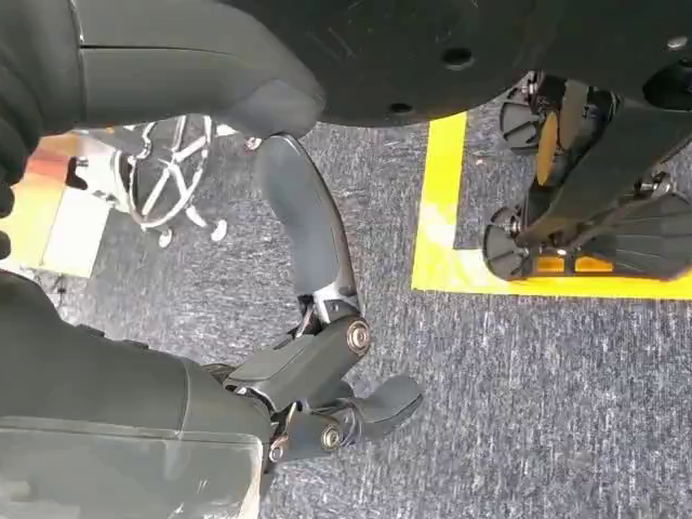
From this vantage point, how far off is pixel x=244, y=334? Reply in plain English. Depth: 34.8 inches.
Compute the depth of pixel x=594, y=115 in camera coordinates. Reply in plain English. Approximately 11.4 inches.
ok so pixel x=368, y=265 and pixel x=48, y=168, which one is further away from the camera in this shot
Reply in plain English. Pixel x=48, y=168 sits farther back.
Work out how far pixel x=171, y=267 is from the camera's viewpoint. Reply in plain English. That's 41.3 inches.
Is the camera more than 20 inches away from pixel x=184, y=235? yes
